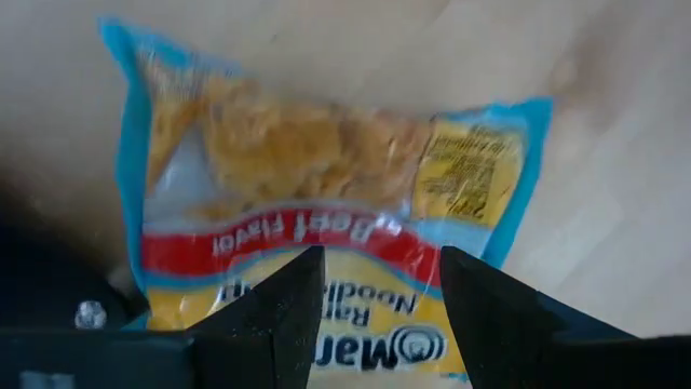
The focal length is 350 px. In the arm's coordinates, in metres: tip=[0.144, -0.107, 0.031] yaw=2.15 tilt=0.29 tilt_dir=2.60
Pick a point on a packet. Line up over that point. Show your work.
Packet: pixel (262, 174)
Spot straight below the gripper: (366, 243)
Gap right in the picture ≈ -0.034 m
Gap up in the picture ≈ 0.025 m
Picture right, in the arm's axes = (cos(yaw), sin(yaw)) = (cos(2.15), sin(2.15)) = (-0.547, 0.837)
Picture up, in the arm's axes = (-sin(yaw), cos(yaw)) = (-0.837, -0.547)
Move = gap right × picture right + gap up × picture up = -0.034 × (-0.547, 0.837) + 0.025 × (-0.837, -0.547) = (-0.002, -0.042) m
Goal = tip + move = (0.144, -0.107) + (-0.002, -0.042) = (0.142, -0.149) m
Distance to move = √((-0.002)² + (-0.042)²) = 0.042 m
Lined up already (within 0.02 m)? 0.042 ≥ 0.02, so no
